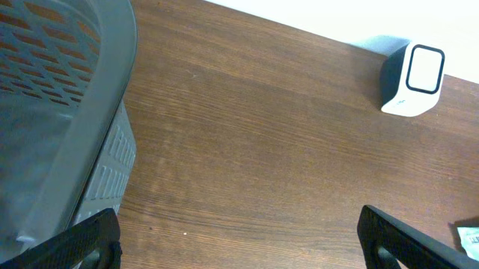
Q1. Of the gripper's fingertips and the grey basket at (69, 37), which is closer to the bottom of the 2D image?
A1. the gripper's fingertips

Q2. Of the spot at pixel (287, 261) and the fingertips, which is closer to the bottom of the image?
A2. the spot at pixel (287, 261)

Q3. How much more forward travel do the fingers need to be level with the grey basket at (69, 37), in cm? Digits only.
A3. 16

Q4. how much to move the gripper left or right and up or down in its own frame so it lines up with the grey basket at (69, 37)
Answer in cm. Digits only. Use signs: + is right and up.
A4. [-15, 6]

